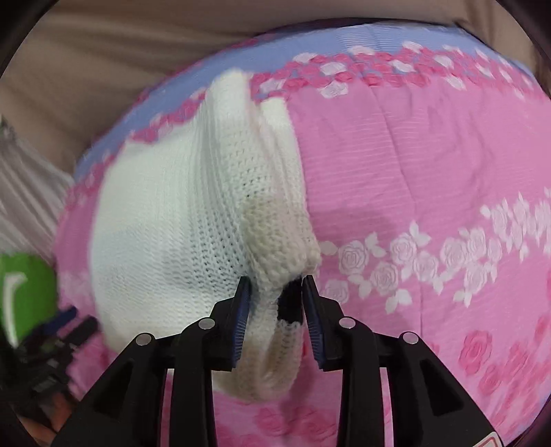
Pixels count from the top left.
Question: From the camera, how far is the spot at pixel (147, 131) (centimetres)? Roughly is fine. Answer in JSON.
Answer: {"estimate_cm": 35}

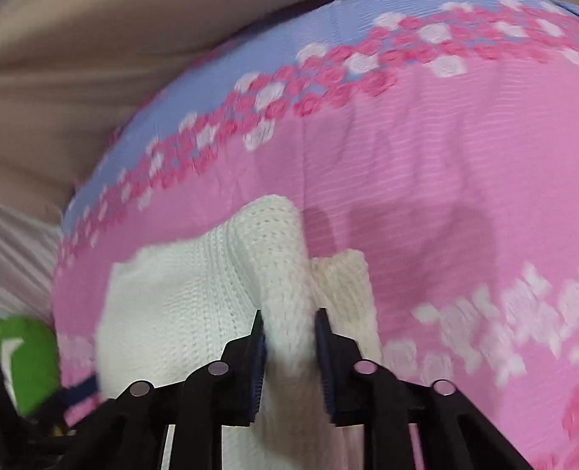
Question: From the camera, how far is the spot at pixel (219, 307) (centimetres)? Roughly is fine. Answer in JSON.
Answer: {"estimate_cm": 15}

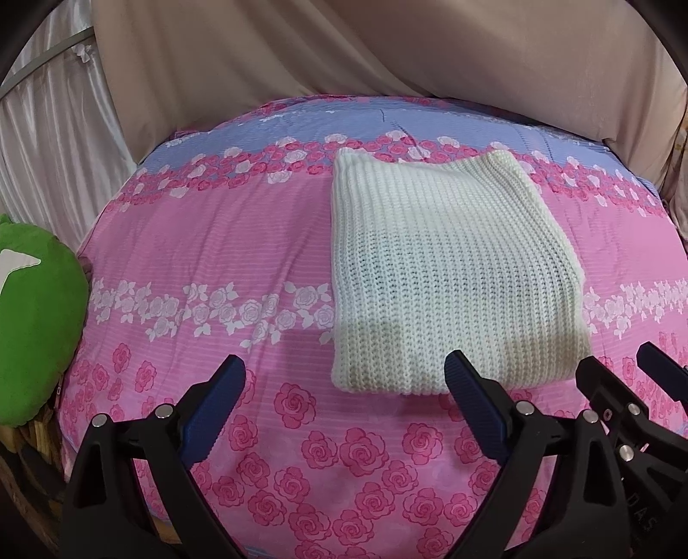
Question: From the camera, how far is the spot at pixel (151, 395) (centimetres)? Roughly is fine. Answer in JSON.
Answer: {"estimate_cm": 21}

